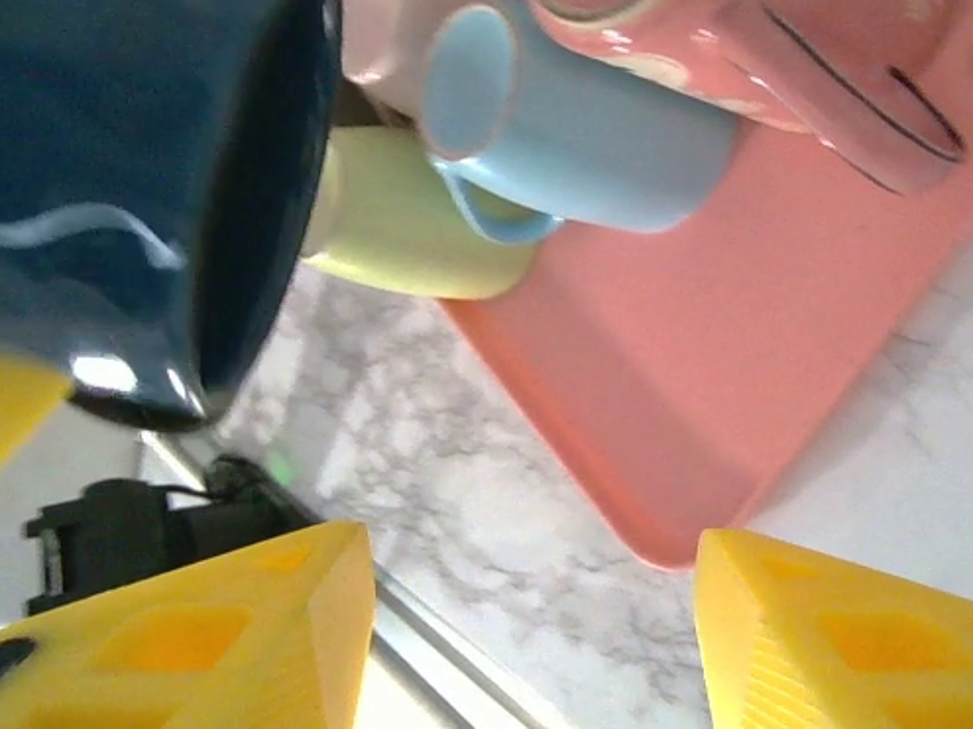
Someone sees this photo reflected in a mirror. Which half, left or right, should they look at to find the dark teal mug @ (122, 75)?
right
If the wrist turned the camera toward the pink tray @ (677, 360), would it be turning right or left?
right
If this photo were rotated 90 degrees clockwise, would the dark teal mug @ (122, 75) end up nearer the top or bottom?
top
